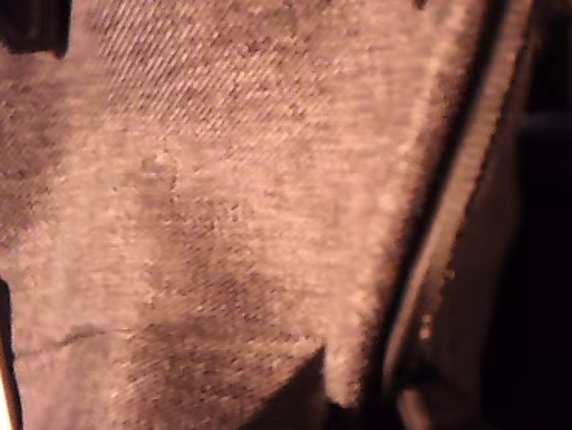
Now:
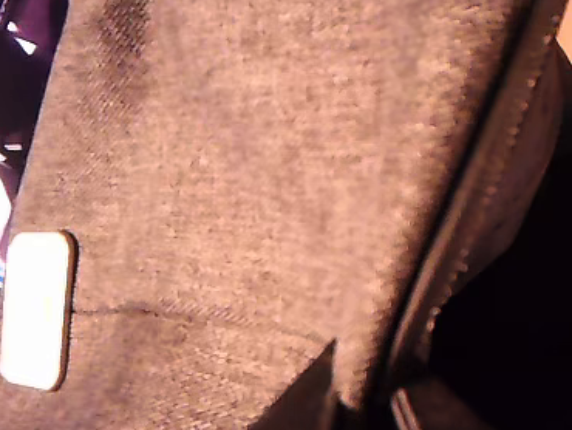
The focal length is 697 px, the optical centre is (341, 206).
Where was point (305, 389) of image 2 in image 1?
on the gripper
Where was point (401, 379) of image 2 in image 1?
on the gripper
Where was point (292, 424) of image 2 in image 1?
on the gripper
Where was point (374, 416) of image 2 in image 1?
on the gripper
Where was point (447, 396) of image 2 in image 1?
on the gripper
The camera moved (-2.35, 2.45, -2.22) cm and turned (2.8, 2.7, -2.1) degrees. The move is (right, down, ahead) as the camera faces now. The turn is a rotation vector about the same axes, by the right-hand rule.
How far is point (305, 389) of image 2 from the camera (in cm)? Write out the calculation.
In image 1: it moves with the camera, so can't triangulate
Estimated depth ≈ 10.8 cm
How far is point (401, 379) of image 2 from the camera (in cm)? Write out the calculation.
In image 1: it moves with the camera, so can't triangulate
Estimated depth ≈ 10.9 cm
